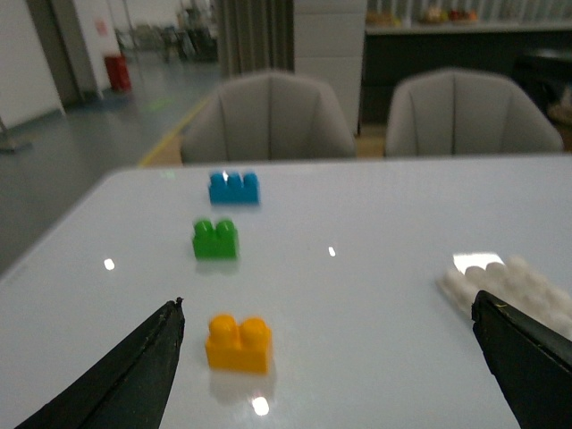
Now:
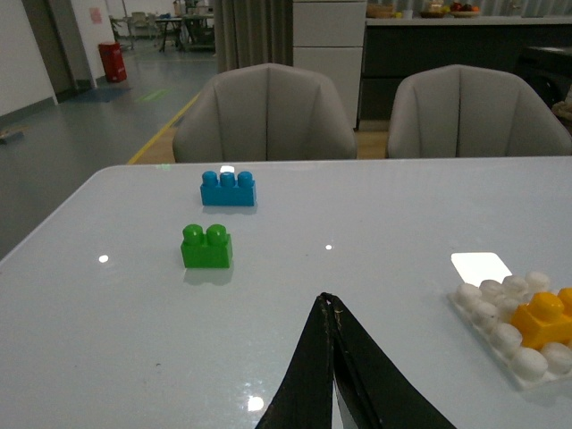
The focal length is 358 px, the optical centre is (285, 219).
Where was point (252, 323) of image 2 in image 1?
[259, 307]
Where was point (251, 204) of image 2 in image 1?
[256, 202]
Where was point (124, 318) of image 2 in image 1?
[141, 304]
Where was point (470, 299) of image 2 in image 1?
[456, 283]
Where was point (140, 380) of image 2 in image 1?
hidden
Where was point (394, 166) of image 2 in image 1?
[392, 168]
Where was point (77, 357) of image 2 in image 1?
[100, 337]
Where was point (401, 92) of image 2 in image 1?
[398, 98]
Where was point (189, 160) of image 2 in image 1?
[197, 164]
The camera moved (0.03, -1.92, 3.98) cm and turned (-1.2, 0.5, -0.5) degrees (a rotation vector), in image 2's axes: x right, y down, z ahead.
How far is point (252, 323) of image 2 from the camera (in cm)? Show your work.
In image 1: (259, 307)
Lens distortion: small
Corrected for the turn = (259, 307) rotated by (1.2, -0.5, 0.5) degrees = (255, 299)
Parallax in y = 299 - 323 = -24 px
Pixels from centre = 299 - 219 = 80 px
Depth = (focal length · move down - pixels from centre · move ahead) / parallax = (358 · (-1.92) - 80 · 3.98) / (-24) = (-687.36 - 318.4) / (-24) = -1005.76 / (-24) = 41.9 cm
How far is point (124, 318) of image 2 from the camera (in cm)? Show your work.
In image 1: (141, 304)
Lens distortion: small
Corrected for the turn = (141, 304) rotated by (1.2, -0.5, 0.5) degrees = (137, 295)
Parallax in y = 295 - 318 = -23 px
Pixels from centre = 295 - 219 = 76 px
Depth = (focal length · move down - pixels from centre · move ahead) / parallax = (358 · (-1.92) - 76 · 3.98) / (-23) = (-687.36 - 302.48) / (-23) = -989.84 / (-23) = 43.0 cm
